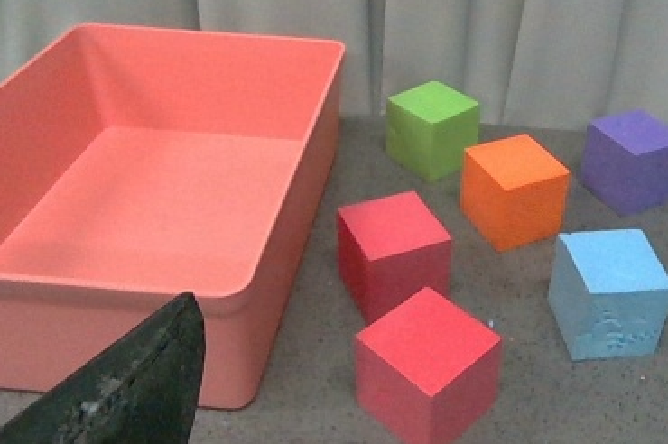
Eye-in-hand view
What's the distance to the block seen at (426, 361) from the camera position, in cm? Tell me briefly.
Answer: Looks like 38.7 centimetres.
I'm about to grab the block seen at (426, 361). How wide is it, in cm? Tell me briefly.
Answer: Just about 8.4 centimetres.
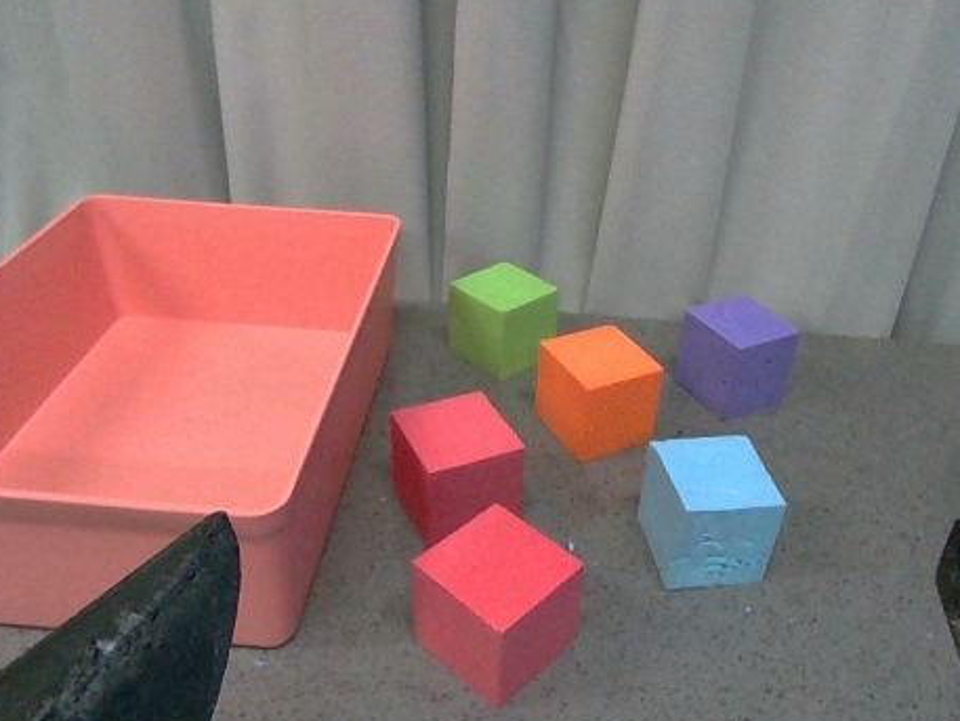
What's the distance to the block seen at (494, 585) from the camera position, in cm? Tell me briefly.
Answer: Looks like 38.8 centimetres.
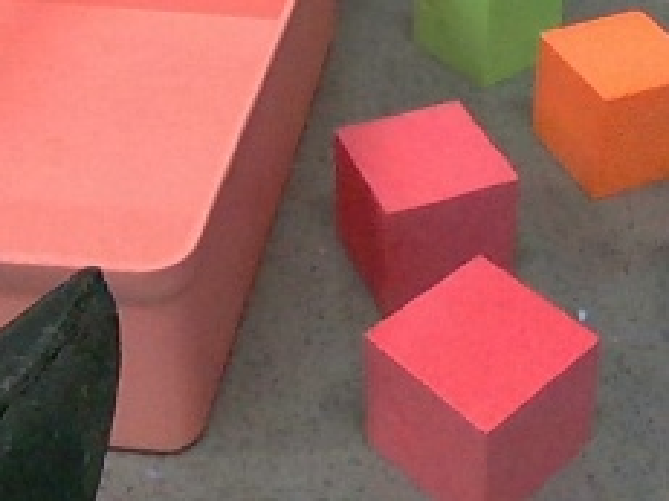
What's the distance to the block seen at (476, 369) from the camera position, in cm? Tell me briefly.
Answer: Looks like 38.9 centimetres.
